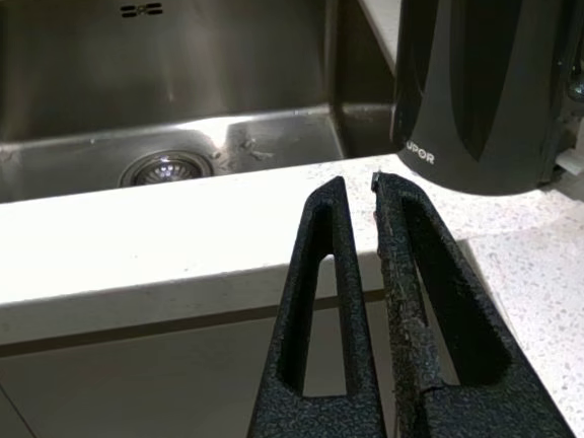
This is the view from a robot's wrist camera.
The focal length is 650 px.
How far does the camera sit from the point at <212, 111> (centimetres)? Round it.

92 cm

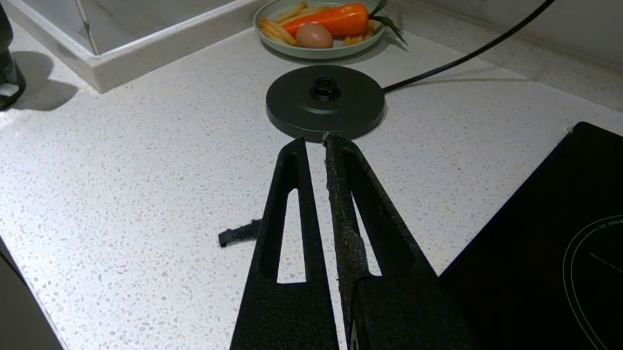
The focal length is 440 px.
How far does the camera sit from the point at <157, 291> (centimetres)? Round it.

35 cm

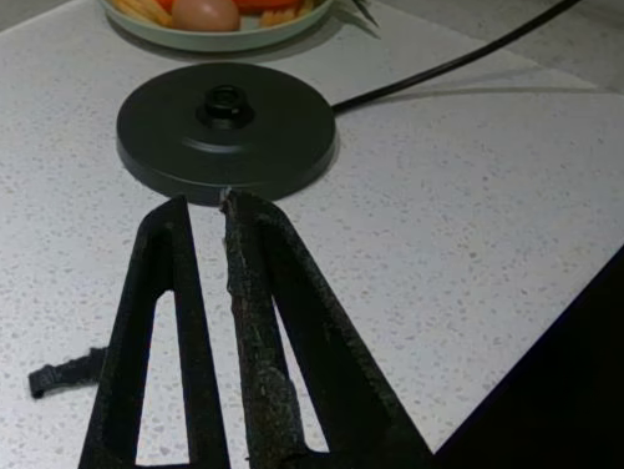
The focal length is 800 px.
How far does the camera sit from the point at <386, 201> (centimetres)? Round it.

50 cm

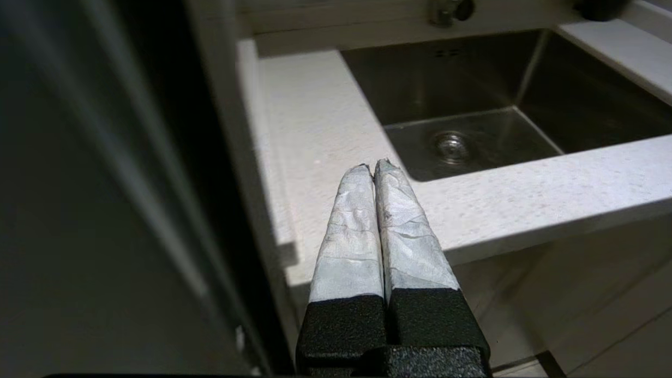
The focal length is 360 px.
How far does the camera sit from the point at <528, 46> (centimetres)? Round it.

83 cm

